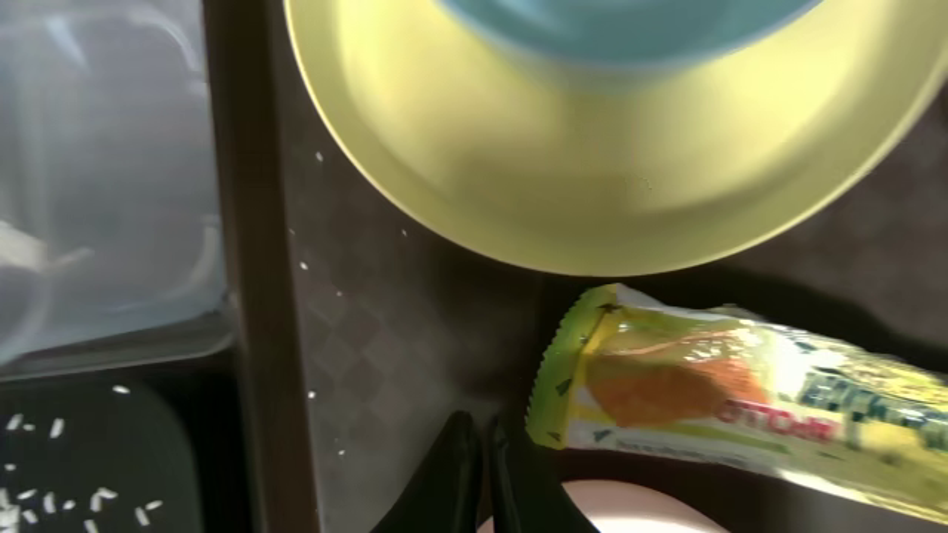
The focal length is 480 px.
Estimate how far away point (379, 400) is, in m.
0.16
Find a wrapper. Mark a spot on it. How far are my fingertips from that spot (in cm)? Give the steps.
Where the fingertips would meet: pixel (472, 438), depth ≈ 9.5 cm
Wrapper: pixel (713, 385), depth ≈ 14.1 cm
Forward = object depth − fingertip depth = 14.1 − 9.5 = 4.6 cm
Right of the fingertips ≈ 7.1 cm
Down from the fingertips ≈ 0.1 cm
Distance = √(forward² + right² + down²) = √(4.6² + 7.1² + 0.1²) = 8.5 cm
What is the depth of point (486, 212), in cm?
14.7
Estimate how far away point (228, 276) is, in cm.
16.1
